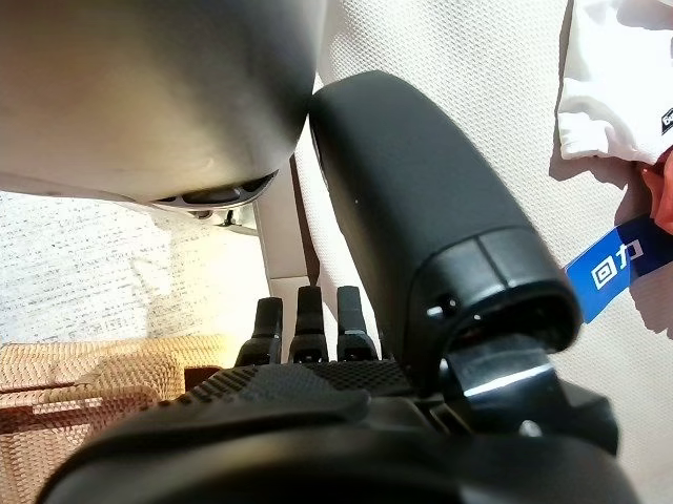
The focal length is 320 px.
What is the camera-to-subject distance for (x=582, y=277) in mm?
244

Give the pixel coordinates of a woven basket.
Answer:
(95, 378)

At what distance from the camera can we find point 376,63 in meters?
0.254

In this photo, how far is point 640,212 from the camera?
240 millimetres

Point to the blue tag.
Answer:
(621, 268)

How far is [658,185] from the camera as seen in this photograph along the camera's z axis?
0.724 ft

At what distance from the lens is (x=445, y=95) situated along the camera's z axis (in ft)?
0.812
